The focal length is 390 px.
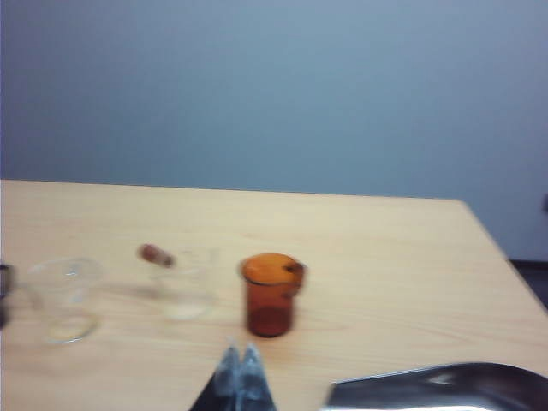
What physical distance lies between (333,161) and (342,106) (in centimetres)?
25.4

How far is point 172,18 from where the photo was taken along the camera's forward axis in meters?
1.572

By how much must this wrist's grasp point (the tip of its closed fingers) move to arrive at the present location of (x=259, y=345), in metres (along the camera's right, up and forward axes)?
(-0.009, -0.093, 0.265)

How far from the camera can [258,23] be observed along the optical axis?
1578 mm

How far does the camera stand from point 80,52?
1637mm

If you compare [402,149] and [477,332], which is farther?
[402,149]

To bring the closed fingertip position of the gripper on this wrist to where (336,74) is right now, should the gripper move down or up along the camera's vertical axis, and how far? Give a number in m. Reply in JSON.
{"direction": "up", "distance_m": 0.586}

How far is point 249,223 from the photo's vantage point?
0.615m

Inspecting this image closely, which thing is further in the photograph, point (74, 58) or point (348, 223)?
point (74, 58)

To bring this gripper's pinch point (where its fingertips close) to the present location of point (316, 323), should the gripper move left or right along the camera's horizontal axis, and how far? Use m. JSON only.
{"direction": "right", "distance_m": 0.047}

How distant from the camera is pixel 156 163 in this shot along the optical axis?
6.057 ft

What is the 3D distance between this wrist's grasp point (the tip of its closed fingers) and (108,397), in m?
0.270

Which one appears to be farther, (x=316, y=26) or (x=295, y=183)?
(x=295, y=183)

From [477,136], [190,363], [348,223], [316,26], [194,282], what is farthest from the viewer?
[477,136]

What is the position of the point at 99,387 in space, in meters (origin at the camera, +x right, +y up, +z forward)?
(-0.145, -0.148, 0.316)

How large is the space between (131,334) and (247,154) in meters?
1.480

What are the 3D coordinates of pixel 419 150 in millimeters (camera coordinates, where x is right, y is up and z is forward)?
(644, 246, 1782)

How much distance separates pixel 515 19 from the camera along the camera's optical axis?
5.043 feet

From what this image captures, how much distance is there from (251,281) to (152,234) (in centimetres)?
28.1

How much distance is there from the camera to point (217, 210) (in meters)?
0.664

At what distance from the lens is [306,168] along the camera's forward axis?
1.841 meters

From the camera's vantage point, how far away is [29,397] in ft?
1.002

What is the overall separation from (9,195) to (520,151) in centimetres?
190.8

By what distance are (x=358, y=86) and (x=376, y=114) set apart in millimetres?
149

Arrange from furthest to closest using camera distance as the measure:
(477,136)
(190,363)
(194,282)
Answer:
(477,136), (194,282), (190,363)

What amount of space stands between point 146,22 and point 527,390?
5.639 ft

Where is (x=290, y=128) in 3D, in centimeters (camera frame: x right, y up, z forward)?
(5.3, 34.4, 175.6)
